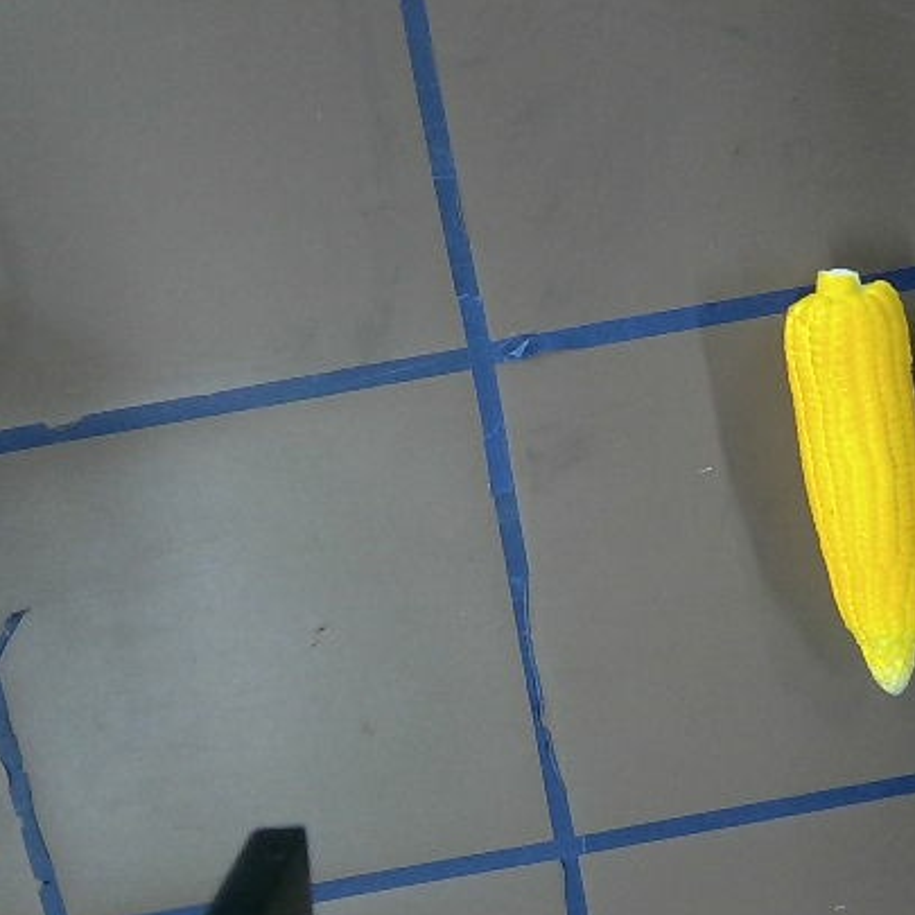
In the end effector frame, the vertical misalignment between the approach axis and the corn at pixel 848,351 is 7.7 cm up.
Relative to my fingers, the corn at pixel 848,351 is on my right.
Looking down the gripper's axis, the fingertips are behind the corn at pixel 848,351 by 27.3 cm.
